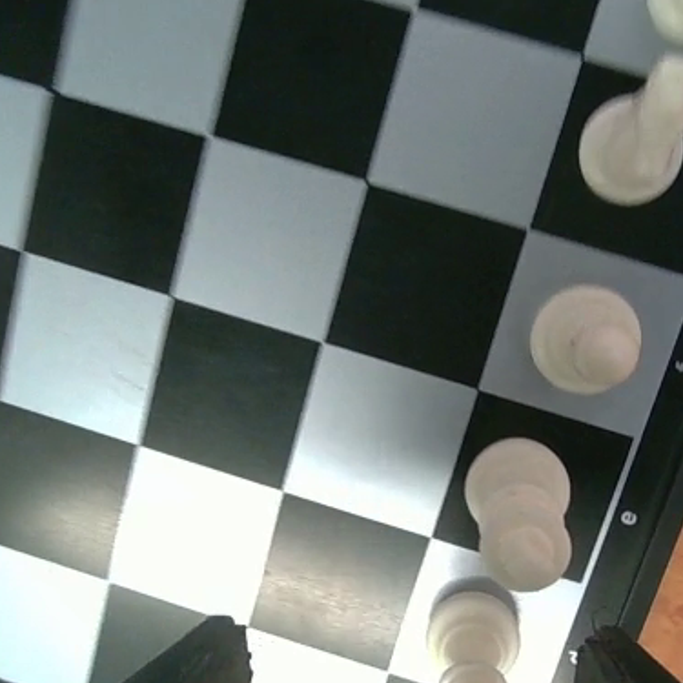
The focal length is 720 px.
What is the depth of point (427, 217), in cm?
13.5
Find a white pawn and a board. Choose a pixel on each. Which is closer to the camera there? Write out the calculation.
White pawn: at (585, 330), depth ≈ 10.7 cm
Board: at (197, 255), depth ≈ 14.0 cm
Comparison: 10.7 < 14.0
Closer to the camera: white pawn
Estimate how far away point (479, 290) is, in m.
0.136
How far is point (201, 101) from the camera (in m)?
0.135
